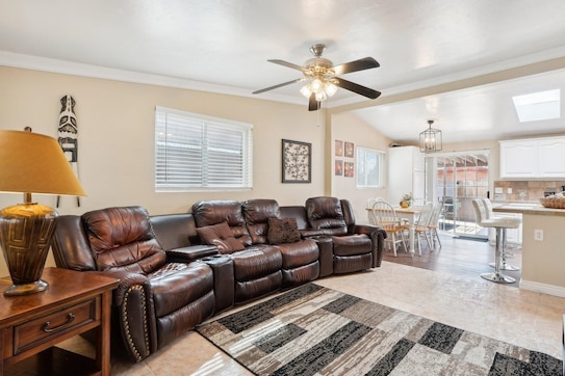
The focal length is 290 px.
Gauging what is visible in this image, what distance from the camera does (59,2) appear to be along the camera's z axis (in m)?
2.21

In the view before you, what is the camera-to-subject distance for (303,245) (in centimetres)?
360

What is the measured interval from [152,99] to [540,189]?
24.2ft

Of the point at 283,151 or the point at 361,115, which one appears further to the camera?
the point at 361,115

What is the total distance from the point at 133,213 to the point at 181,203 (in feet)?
2.98

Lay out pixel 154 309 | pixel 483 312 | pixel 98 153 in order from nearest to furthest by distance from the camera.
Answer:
pixel 154 309 < pixel 483 312 < pixel 98 153

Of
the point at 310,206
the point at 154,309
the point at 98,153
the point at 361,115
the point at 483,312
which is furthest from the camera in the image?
the point at 361,115

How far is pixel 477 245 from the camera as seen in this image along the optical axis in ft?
18.5

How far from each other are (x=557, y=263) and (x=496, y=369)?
6.93 ft

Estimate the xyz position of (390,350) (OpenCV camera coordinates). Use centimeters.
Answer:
(82, 123, 213)

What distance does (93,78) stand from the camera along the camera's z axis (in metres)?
3.29

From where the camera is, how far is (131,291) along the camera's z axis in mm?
2000

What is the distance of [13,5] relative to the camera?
7.35 feet

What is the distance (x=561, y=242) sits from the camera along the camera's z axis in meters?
3.07

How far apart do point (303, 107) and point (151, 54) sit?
2664 mm

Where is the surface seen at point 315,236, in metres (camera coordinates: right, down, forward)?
(0.48, 0.68, 4.06)

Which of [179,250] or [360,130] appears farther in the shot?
[360,130]

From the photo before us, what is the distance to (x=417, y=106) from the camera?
545cm

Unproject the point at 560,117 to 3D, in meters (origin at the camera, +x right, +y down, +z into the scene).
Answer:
(5.06, -1.28, 4.91)

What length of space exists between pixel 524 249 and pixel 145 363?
4.14 metres

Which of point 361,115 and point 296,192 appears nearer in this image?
point 296,192

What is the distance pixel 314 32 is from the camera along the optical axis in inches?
105

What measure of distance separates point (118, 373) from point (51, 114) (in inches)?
103
